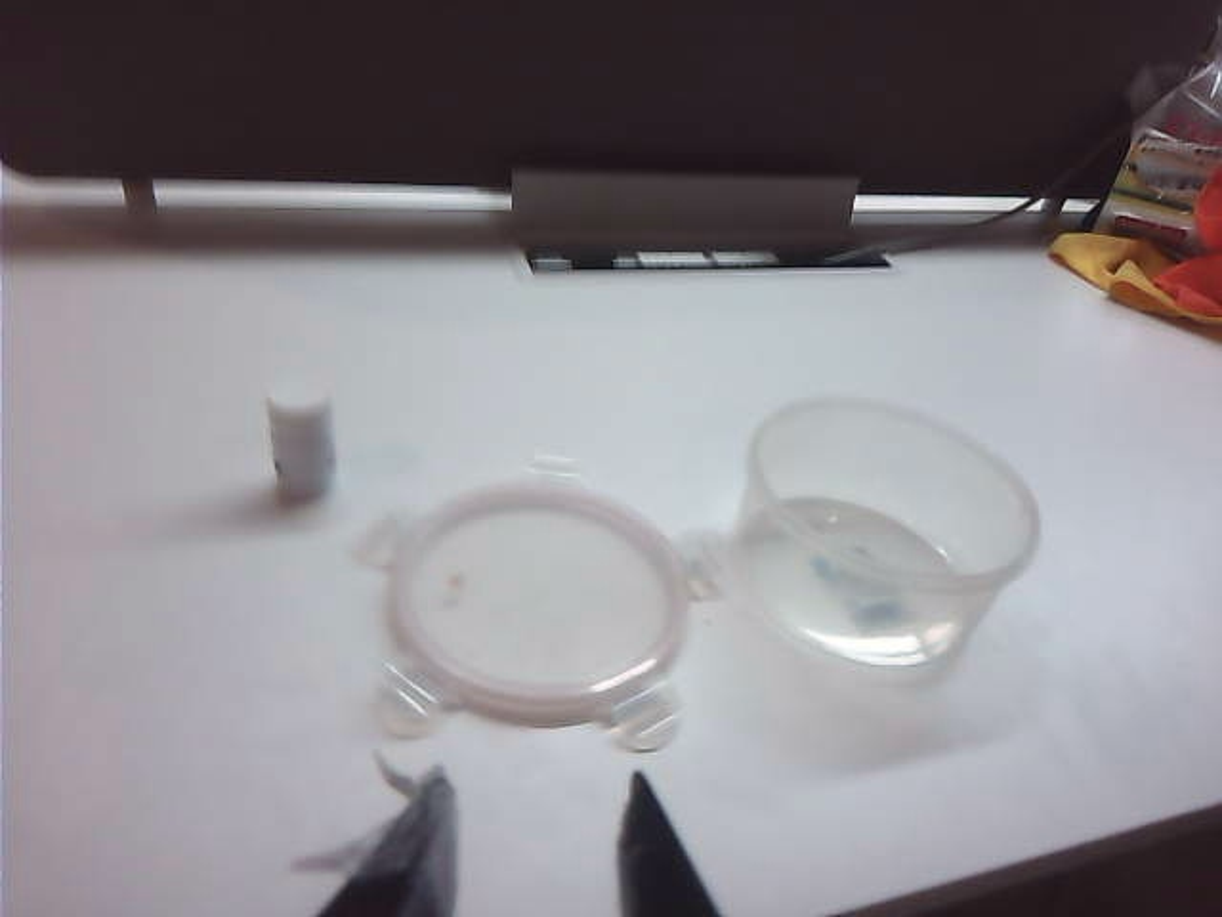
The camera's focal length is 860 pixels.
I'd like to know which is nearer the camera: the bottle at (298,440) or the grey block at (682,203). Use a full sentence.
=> Out of the bottle at (298,440) and the grey block at (682,203), closest to the camera is the bottle.
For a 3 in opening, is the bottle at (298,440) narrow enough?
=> yes
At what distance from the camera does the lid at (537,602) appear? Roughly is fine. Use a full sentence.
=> The camera is separated from the lid at (537,602) by 18 in.
